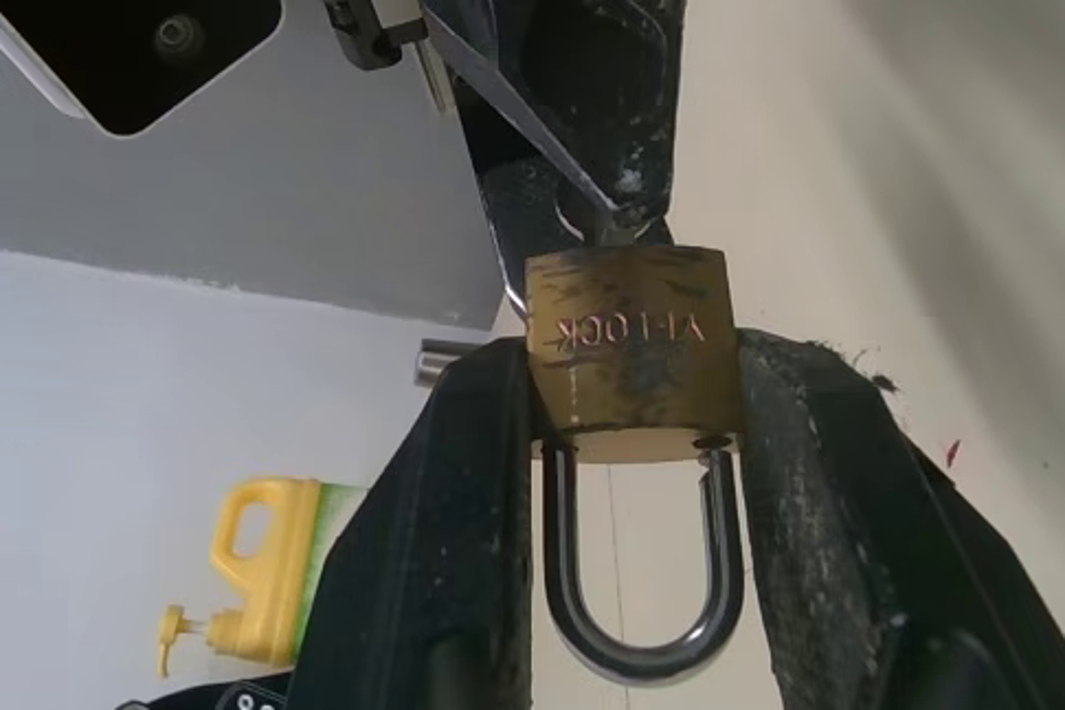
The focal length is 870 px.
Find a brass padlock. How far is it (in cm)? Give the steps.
Location: (631, 326)
Edge pixels: (528, 342), (736, 342)
Apparent span = 736 - 528 = 208 px
Physical span ≈ 2.2 cm
Depth = focal length × physical span / apparent span = 870 × 2.2 / 208 = 9.2 cm
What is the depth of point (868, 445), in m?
0.07
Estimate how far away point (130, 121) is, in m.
0.14
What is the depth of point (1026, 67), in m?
0.18
